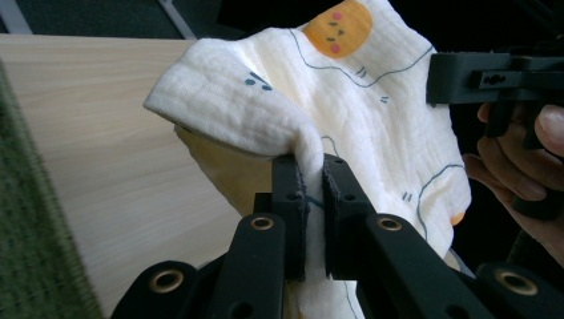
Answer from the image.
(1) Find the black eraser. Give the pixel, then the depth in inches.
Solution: I can't find the black eraser in this picture.
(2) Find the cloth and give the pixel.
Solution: x=346, y=100
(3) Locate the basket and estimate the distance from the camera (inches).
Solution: This photo doesn't show any basket.
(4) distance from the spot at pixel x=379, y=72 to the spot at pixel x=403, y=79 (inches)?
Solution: Estimated: 0.5 in.
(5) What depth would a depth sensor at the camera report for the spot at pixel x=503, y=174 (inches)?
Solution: 7.7 in, roughly.
